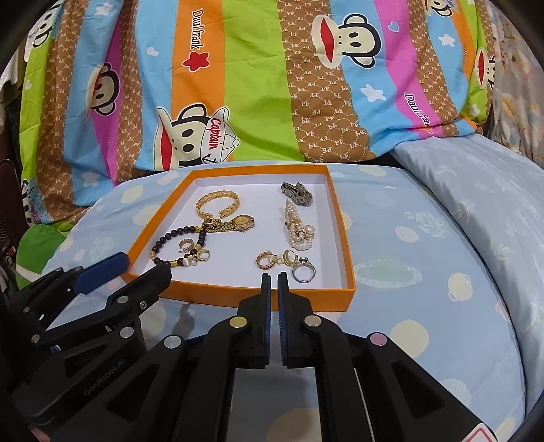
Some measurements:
Of the surface at (351, 287) and the surface at (227, 165), the lower depth value goes to the surface at (351, 287).
The 3D distance between the surface at (408, 77) and the surface at (382, 214) comes to forty-eight centimetres.
From where the picture was taken, the surface at (414, 135) is about thirty-five centimetres away.
The estimated depth of the surface at (382, 214) from the camera is twenty-four centimetres.
From where the picture was taken, the surface at (408, 77) is about thirty-seven centimetres away.
